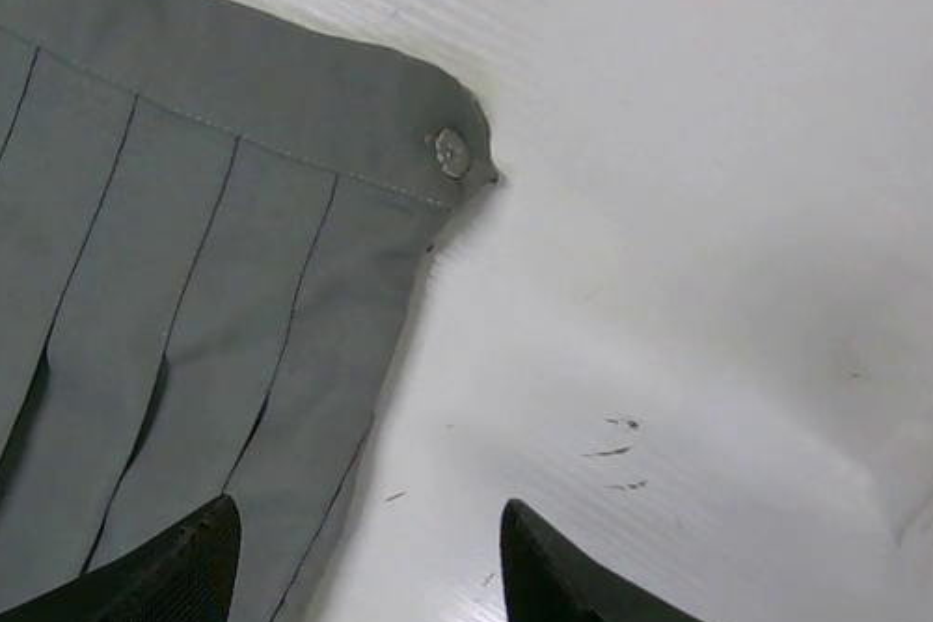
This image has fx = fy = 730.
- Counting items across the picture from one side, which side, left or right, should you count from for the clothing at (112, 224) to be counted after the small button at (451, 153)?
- Right.
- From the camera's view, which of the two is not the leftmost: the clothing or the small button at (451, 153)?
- The small button.
